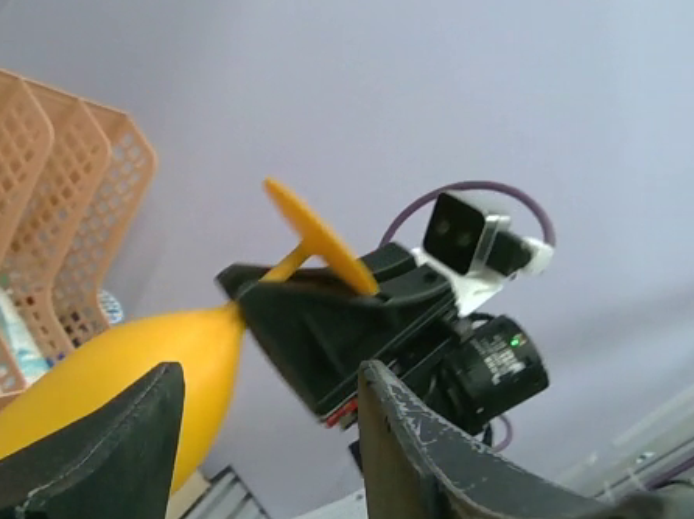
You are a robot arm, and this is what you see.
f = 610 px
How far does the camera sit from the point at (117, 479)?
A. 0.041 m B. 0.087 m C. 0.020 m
B
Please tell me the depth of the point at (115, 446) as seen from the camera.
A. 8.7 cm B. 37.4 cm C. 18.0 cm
A
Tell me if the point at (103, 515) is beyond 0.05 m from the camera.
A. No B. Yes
B
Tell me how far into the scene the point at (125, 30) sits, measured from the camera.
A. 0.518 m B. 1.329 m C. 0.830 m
C
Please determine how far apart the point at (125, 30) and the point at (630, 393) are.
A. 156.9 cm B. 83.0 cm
B
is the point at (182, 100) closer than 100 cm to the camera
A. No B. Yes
B
